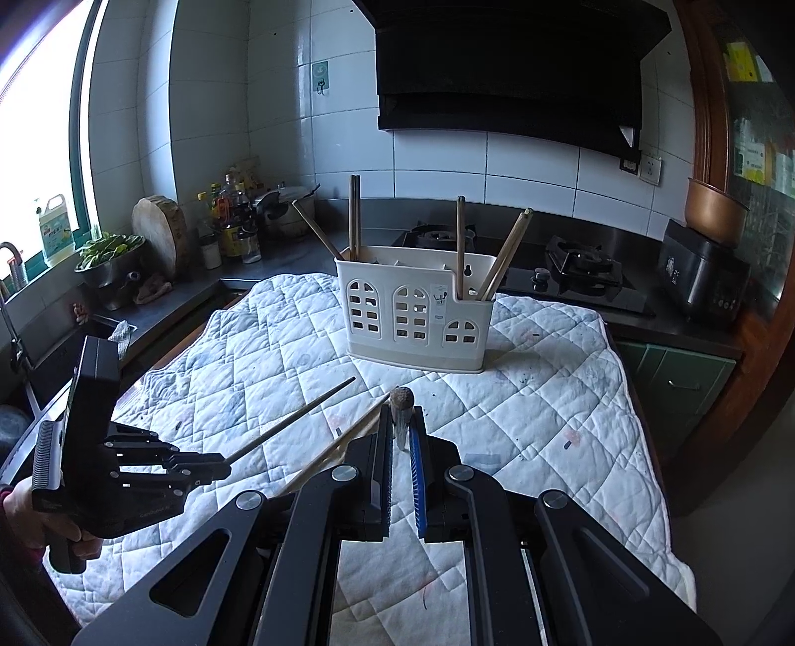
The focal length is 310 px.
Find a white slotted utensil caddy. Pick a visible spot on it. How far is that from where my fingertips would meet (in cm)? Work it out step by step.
Where the fingertips would meet: at (398, 423), depth ≈ 12.9 cm
White slotted utensil caddy: at (404, 312), depth ≈ 36.6 cm
Ahead = object depth − fingertip depth = 36.6 − 12.9 = 23.7 cm
Right of the fingertips ≈ 0.8 cm
Down from the fingertips ≈ -6.7 cm
Distance = √(ahead² + right² + down²) = √(23.7² + 0.8² + (-6.7)²) = 24.6 cm
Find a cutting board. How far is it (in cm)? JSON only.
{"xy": [158, 218], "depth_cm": 64.9}
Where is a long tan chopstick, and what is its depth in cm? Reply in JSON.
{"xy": [509, 247], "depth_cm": 26.2}
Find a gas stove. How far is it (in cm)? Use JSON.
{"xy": [559, 270], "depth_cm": 74.7}
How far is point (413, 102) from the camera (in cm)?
77.9
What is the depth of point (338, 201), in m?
1.079
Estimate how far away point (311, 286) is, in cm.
62.9
